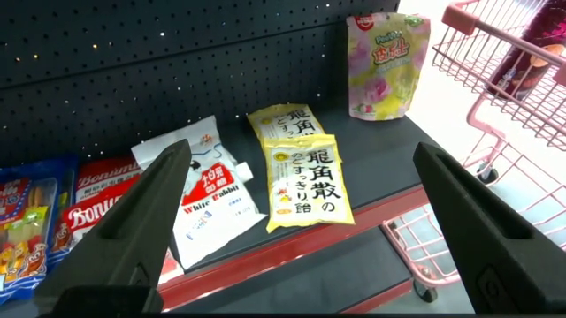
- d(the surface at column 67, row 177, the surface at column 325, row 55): 0.515 metres.
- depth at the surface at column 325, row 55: 0.580 metres.
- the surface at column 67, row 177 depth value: 0.483 metres.
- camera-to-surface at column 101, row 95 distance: 0.468 metres.
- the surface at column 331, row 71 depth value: 0.612 metres.
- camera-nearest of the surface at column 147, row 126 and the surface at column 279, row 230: The surface at column 279, row 230.
